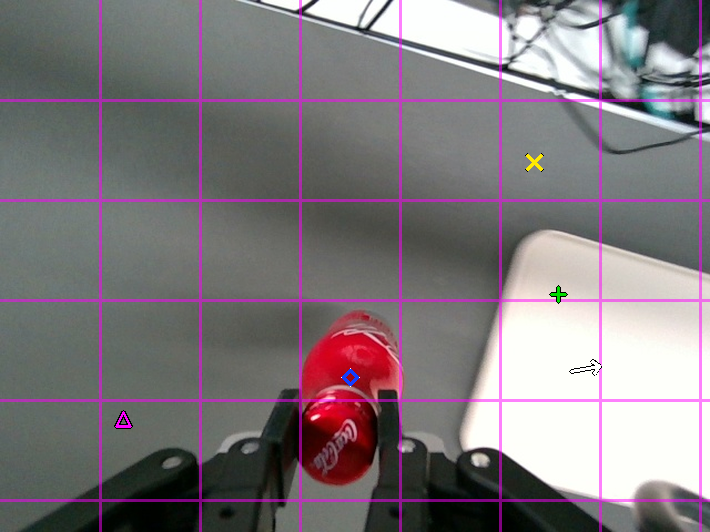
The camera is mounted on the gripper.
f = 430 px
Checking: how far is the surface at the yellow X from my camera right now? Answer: I'd estimate 17.5 inches.
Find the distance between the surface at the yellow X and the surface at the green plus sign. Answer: Around 5.6 inches.
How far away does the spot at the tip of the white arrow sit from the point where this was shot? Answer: Around 18.1 inches.
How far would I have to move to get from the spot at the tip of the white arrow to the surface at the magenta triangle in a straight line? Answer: That's roughly 20.0 inches.
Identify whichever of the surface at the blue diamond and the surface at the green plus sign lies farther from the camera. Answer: The surface at the green plus sign is further.
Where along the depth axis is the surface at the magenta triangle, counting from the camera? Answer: The depth is 17.3 inches.
